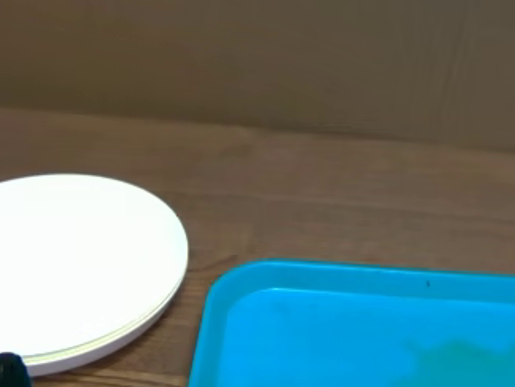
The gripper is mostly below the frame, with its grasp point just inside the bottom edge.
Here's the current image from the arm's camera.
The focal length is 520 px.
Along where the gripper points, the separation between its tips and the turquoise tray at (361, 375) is 15.7cm.
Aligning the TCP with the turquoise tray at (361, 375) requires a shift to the right.
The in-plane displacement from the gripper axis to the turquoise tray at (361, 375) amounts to 4.8cm right and 15.5cm down.
